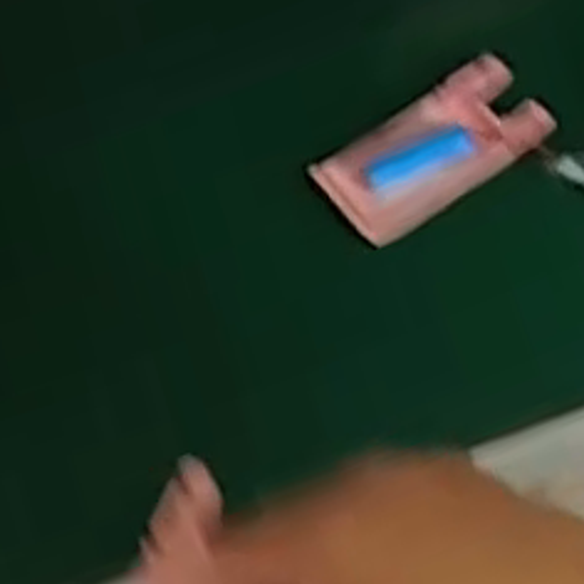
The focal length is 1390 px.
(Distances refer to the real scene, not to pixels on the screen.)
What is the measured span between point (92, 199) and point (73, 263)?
0.038 metres

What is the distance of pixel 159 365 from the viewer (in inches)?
30.29

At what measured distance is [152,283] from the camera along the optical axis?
76.5 centimetres

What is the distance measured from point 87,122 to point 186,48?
0.069 meters

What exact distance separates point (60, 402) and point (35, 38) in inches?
7.91

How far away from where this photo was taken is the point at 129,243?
76.5 cm

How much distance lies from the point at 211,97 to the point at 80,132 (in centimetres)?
7.7

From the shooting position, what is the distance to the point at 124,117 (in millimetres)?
749

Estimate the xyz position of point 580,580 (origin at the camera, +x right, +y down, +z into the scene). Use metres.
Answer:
(0.072, 0.072, 0.353)

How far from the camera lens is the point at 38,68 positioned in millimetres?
751

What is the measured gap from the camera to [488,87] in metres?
0.640

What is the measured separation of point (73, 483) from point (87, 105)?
212 mm

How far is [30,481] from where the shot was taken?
2.567 ft

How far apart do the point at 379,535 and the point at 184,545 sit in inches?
3.81

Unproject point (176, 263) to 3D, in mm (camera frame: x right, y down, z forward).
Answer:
(-63, -16, 761)

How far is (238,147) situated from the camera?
738 mm

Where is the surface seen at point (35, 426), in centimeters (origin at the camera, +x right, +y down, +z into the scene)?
(-14.6, 7.7, 78.4)

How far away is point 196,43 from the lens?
0.731 metres
